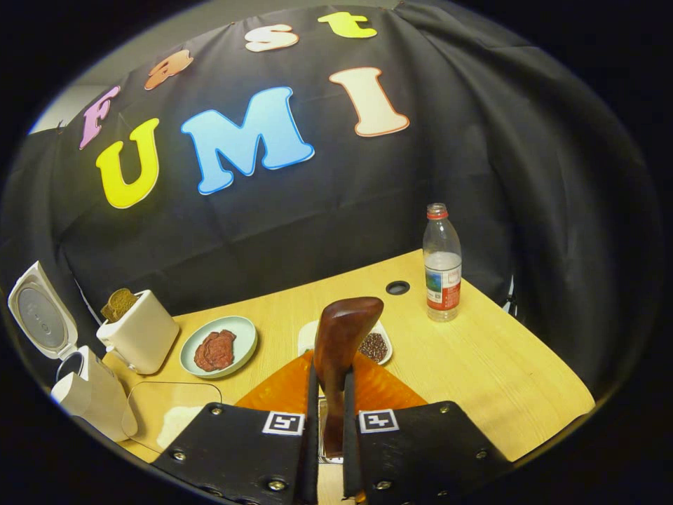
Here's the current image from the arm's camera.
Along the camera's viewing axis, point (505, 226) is 0.521 m out.
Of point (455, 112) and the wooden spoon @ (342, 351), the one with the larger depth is point (455, 112).
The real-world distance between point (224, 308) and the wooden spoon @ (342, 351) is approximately 0.625 m.
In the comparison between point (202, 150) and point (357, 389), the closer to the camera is point (357, 389).
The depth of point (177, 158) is 0.502 m.
